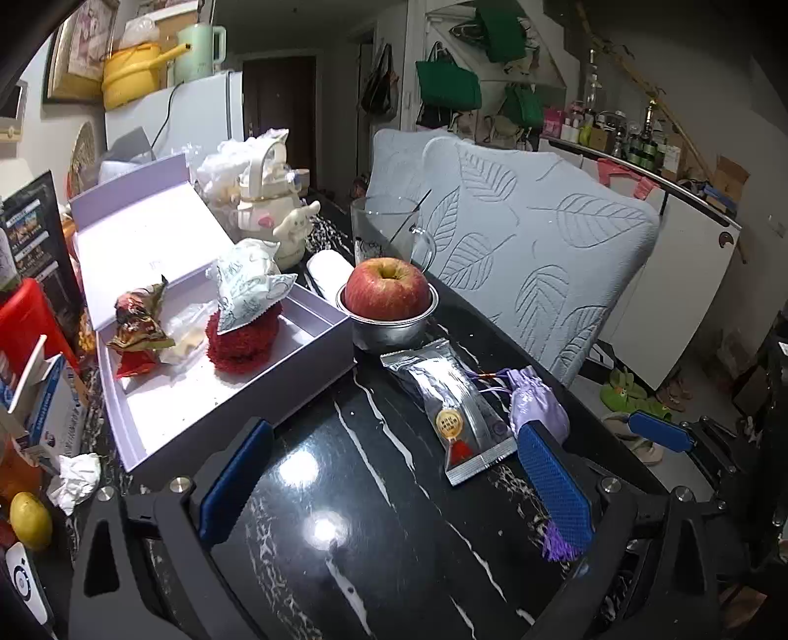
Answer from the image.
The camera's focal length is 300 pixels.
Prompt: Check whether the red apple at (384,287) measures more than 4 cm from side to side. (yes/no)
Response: Yes

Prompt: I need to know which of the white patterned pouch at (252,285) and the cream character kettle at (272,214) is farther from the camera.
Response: The cream character kettle

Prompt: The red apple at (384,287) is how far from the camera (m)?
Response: 0.256 m

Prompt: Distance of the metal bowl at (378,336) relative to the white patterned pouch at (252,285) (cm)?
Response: 12.2 cm

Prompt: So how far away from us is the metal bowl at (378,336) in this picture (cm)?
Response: 27.2 cm

